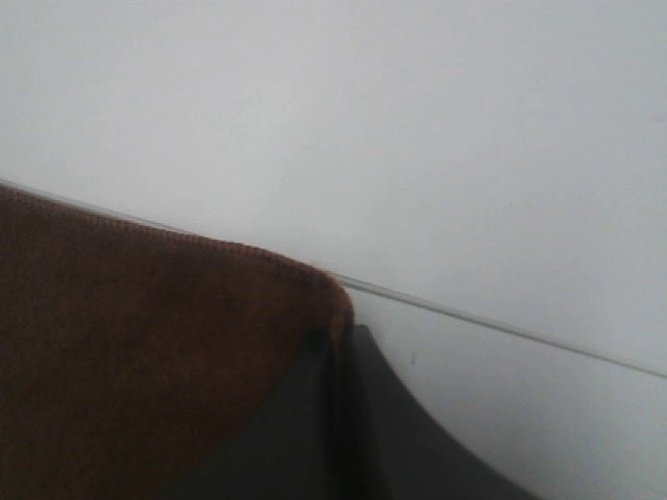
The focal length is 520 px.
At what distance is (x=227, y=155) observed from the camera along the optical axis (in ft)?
0.64

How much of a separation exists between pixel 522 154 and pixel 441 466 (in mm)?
161

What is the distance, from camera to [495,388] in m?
0.15

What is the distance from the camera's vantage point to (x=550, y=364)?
0.16 metres

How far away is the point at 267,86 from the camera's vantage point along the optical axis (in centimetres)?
21.6

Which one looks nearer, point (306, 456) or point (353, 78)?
point (306, 456)

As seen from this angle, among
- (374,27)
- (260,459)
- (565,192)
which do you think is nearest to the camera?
(260,459)

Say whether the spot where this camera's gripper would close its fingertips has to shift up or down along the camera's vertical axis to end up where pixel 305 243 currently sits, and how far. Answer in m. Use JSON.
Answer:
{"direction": "up", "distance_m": 0.028}

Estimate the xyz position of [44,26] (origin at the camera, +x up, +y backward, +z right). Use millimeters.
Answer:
(88, -226, -124)

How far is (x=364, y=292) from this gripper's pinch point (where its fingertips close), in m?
0.05

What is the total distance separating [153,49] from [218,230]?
9.7 cm

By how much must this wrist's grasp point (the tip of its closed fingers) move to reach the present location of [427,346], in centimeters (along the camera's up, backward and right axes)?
(-0.3, -3.7, 2.8)

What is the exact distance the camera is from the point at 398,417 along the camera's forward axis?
0.08 meters

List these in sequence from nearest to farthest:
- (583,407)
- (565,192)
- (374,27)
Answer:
(583,407), (565,192), (374,27)

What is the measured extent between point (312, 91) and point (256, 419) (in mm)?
162

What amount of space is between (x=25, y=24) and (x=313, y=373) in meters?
0.22

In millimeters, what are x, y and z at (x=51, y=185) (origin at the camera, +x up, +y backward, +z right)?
(16, -180, -97)

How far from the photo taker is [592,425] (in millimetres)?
149

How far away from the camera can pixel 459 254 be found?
0.580ft

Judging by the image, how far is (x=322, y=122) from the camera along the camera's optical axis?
8.16 inches

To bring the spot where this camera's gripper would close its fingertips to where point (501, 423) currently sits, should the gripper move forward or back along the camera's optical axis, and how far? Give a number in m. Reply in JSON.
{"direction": "forward", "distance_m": 0.027}

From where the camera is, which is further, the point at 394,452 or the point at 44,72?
the point at 44,72

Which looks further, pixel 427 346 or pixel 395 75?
pixel 395 75

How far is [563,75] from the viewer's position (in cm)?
23.0

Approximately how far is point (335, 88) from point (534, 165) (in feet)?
0.28

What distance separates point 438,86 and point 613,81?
7.8 cm

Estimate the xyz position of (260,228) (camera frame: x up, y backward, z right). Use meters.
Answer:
(0.001, -0.178, -0.025)
